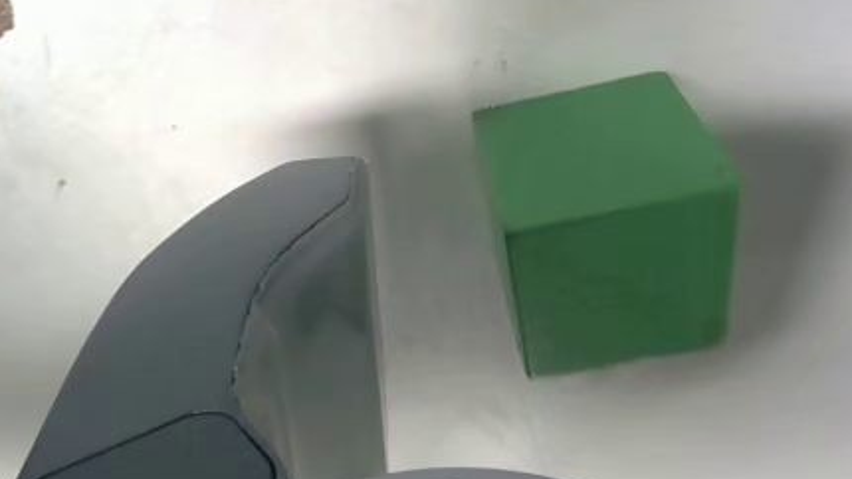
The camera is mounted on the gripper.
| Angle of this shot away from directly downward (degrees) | 40° |
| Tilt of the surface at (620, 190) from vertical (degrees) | 3° |
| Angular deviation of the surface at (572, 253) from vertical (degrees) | 89° |
